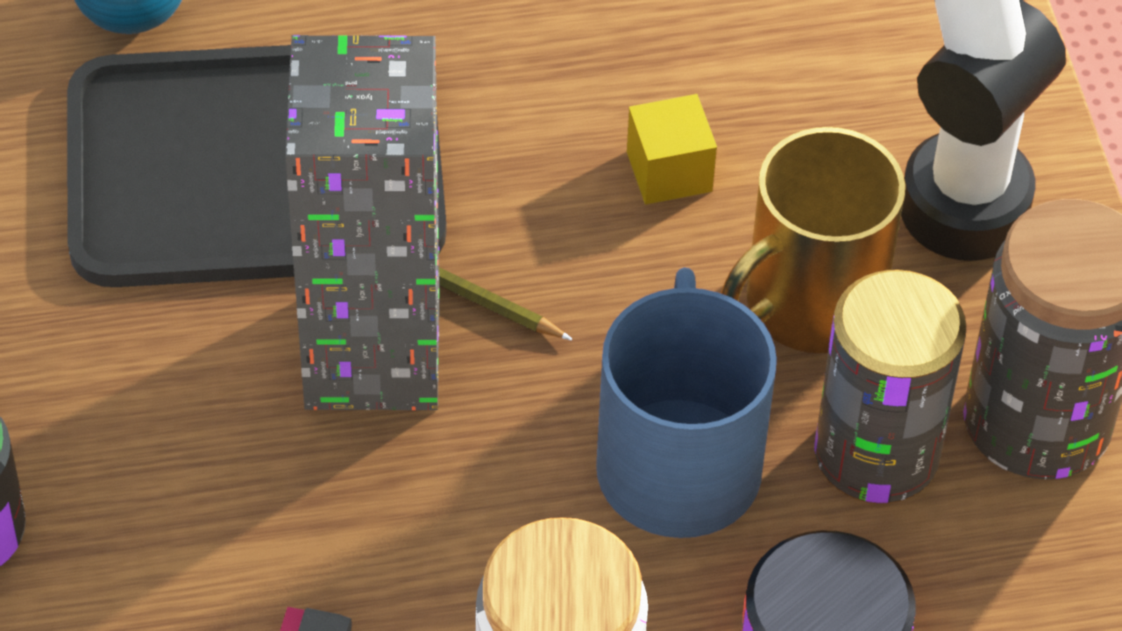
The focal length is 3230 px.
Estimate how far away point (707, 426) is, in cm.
159.0
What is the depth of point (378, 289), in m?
1.626
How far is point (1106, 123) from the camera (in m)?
2.988
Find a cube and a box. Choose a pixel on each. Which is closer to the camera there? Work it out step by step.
Cube: pixel (671, 149), depth ≈ 177.2 cm
Box: pixel (365, 220), depth ≈ 158.0 cm
Comparison: 158.0 < 177.2
Answer: box
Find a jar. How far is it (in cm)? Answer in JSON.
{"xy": [1050, 343], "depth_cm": 159.5}
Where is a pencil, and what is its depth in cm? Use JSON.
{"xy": [499, 304], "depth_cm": 174.4}
